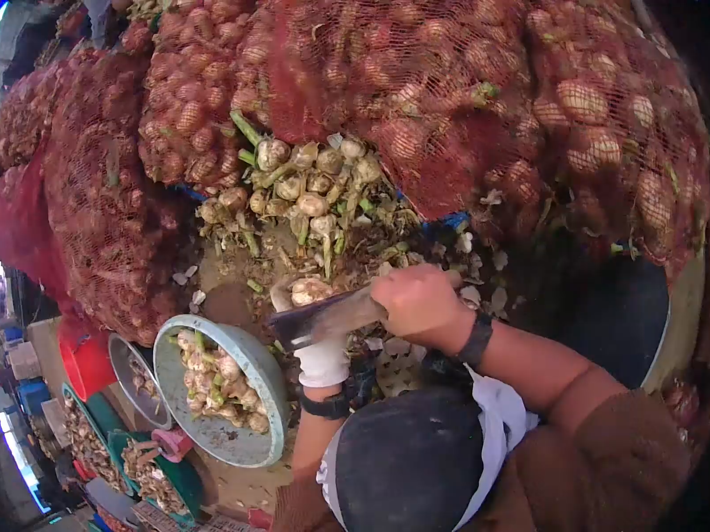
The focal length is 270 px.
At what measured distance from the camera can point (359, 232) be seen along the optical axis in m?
0.511

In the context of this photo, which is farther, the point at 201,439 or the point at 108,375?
the point at 108,375

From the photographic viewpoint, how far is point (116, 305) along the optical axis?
1.437 feet

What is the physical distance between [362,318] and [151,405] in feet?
2.978

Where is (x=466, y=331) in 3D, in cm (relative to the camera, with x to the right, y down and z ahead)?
(12.6, 7.2, 28.2)

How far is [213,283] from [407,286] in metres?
0.520

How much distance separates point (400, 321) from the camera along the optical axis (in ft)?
0.918

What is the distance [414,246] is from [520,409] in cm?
34.4

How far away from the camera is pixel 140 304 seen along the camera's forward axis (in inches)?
18.22

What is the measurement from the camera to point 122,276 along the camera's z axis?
1.363 feet

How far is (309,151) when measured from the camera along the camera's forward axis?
17.19 inches

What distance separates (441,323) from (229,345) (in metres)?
0.351

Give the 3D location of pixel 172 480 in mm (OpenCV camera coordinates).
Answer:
(-669, 831, 615)

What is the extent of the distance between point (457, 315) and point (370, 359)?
0.767ft

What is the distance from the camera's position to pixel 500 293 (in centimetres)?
47.4

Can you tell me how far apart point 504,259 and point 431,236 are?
154 millimetres

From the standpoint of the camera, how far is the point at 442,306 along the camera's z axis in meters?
0.280

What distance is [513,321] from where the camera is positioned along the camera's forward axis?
0.466m

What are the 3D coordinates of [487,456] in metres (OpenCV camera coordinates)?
(0.095, 0.128, 0.136)
